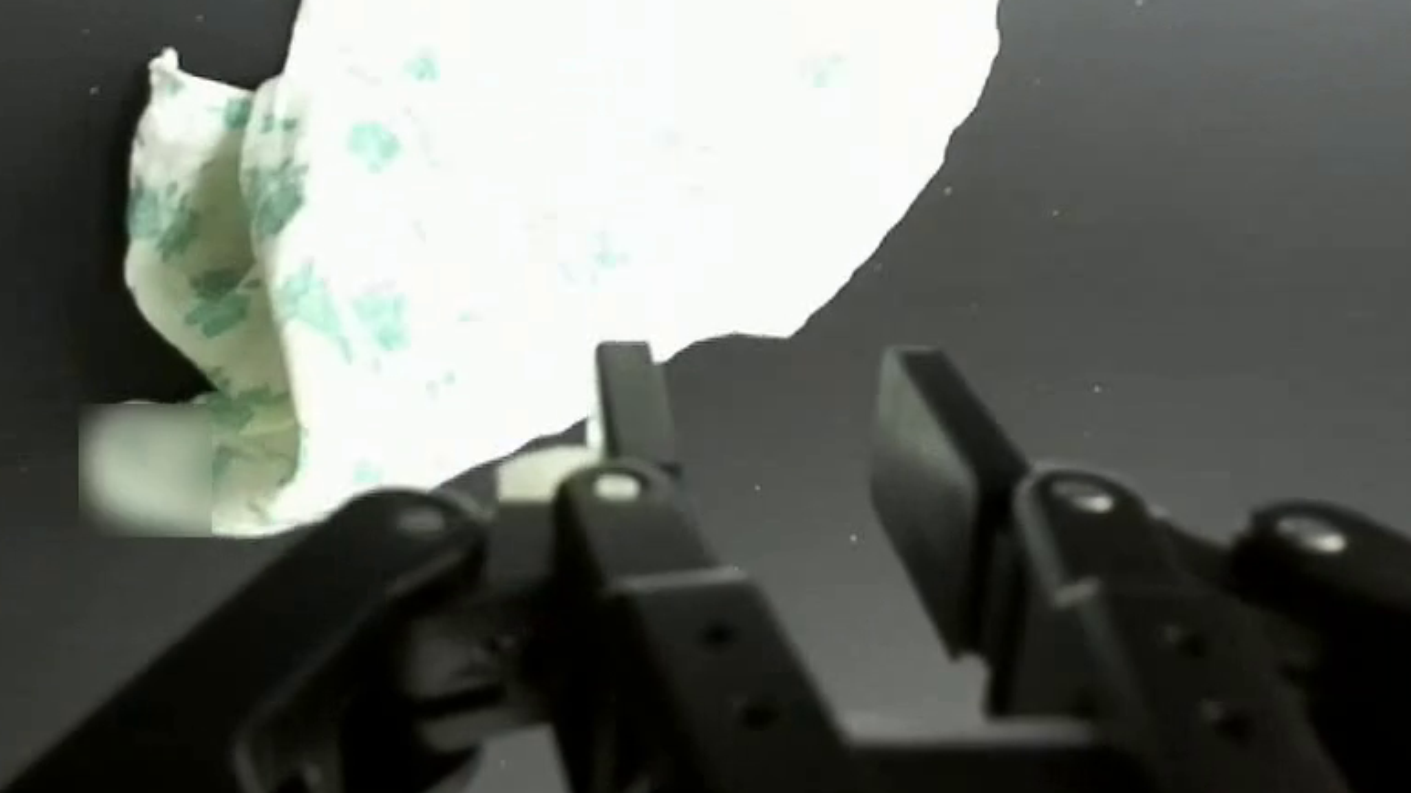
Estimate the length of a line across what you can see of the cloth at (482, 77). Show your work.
Physical span ≈ 21.2 cm
Opposite edges: (152, 77), (984, 77)
Span in the image = 984 − 152 = 832 px
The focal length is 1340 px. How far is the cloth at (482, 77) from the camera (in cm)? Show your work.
Distance = focal length × physical span / span in the image = 1340 × 21.2 / 832 = 34.1 cm
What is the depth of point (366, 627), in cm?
10.4
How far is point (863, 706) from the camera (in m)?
0.432
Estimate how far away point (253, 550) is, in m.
0.355
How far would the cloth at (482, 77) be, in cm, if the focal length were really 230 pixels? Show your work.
Distance = focal length × physical span / span in the image = 230 × 21.2 / 832 = 5.9 cm
